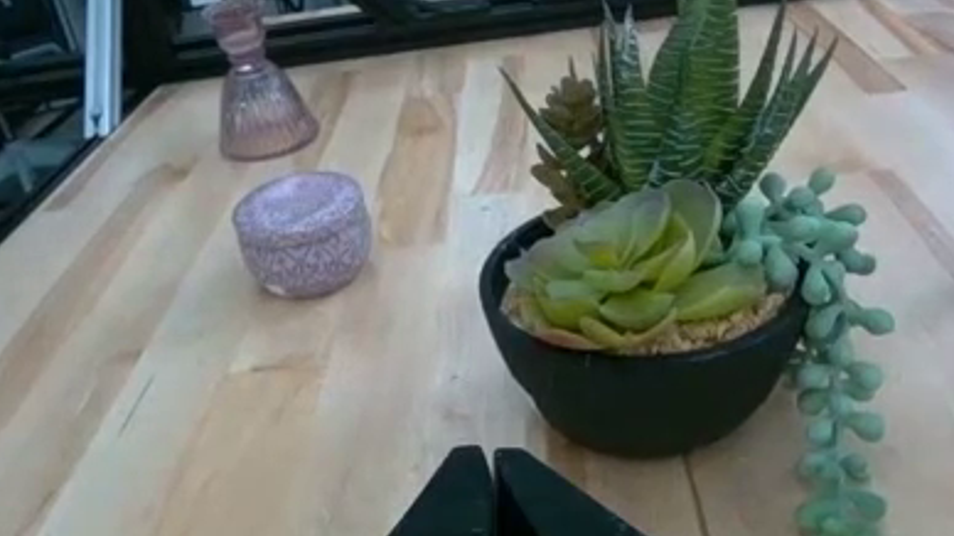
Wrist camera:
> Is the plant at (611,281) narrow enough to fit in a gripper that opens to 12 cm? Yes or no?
yes
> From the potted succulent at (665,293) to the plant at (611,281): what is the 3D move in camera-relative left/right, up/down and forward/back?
left 1.5 cm, then up 0.3 cm, then forward 0.0 cm
